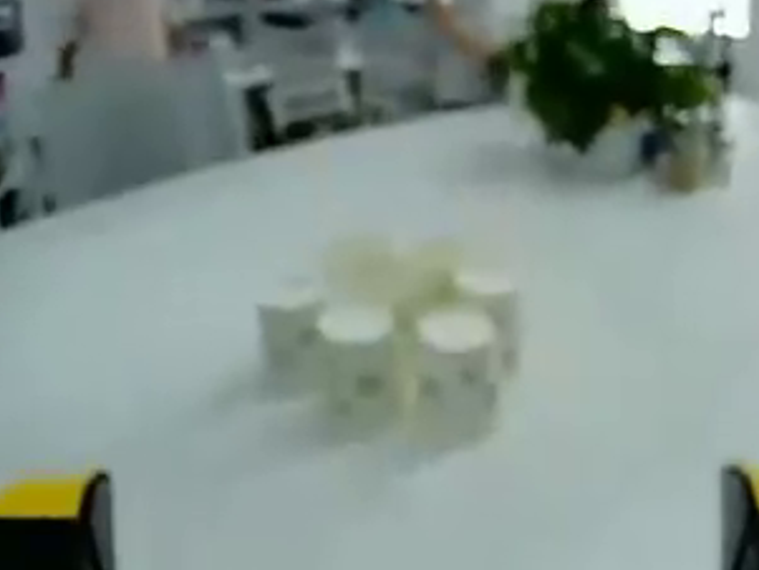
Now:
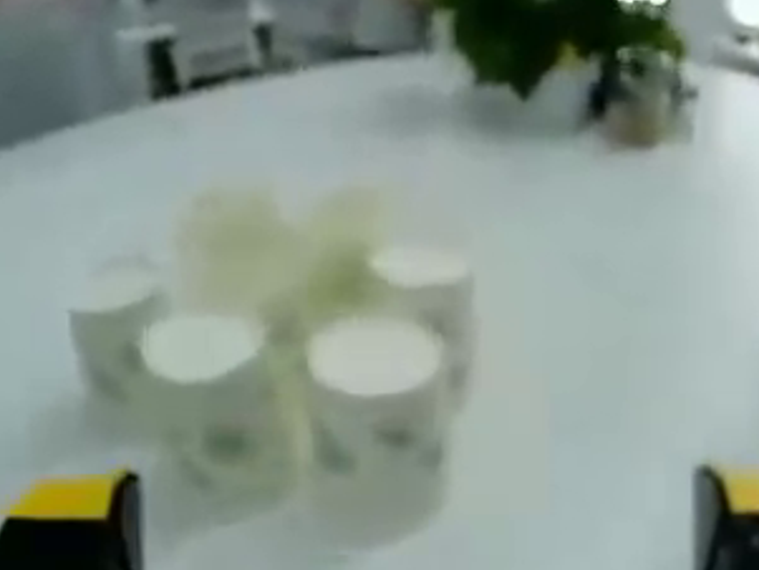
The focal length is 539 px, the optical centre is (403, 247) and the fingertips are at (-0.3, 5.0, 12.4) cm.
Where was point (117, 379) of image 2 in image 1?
[291, 354]
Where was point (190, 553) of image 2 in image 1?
[314, 484]
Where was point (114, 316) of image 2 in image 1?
[292, 312]
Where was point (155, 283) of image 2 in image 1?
[318, 293]
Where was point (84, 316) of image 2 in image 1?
[270, 311]
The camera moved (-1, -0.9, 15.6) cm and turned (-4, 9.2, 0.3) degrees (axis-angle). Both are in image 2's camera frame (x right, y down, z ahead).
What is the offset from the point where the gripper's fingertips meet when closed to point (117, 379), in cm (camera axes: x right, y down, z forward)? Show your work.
In image 1: (291, 354)
Lens distortion: too large to triangulate
Estimated depth ~ 23.8 cm
Right of the camera ~ -14.5 cm
Down from the camera ~ 6.6 cm
Offset = (right, down, depth) - fingertips = (-14.5, 6.6, 23.8) - (-0.3, 5.0, 12.4) = (-14.2, 1.6, 11.4) cm
Between the fingers? no
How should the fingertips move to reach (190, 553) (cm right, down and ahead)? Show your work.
In image 1: (314, 484)
Lens distortion: too large to triangulate
Estimated depth ~ 19.9 cm
Right of the camera ~ -9.6 cm
Down from the camera ~ 13.7 cm
Offset = (right, down, depth) - fingertips = (-9.6, 13.7, 19.9) - (-0.3, 5.0, 12.4) = (-9.3, 8.7, 7.5) cm
Between the fingers? no
